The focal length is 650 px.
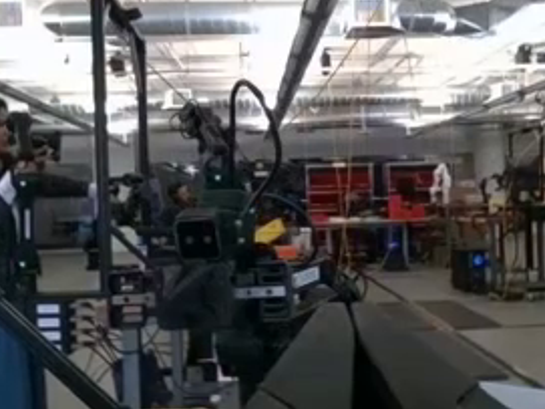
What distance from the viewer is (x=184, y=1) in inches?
168.09

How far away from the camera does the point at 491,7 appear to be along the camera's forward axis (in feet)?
14.112

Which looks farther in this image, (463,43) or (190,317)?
(463,43)

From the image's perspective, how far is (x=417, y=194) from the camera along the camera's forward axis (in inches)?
180.30

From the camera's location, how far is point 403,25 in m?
4.315

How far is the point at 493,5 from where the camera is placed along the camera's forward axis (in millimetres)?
4298

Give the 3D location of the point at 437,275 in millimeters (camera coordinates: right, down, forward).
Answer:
(1188, 507, 4622)

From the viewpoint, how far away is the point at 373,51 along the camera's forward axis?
4.497 meters

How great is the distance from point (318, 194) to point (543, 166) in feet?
5.352

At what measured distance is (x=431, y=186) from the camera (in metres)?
4.590

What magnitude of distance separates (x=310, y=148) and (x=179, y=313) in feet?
13.494

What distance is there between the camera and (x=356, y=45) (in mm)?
4483

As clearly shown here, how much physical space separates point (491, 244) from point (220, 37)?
2.318m

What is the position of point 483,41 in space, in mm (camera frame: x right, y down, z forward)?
(1461, -1123, 4470)

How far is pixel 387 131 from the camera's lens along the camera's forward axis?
4.702 metres

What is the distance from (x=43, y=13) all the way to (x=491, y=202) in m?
3.200

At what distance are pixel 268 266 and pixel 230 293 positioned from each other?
5.1cm

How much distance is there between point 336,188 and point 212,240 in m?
3.903

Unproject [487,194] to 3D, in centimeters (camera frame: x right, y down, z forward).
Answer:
(151.9, -7.0, 453.4)
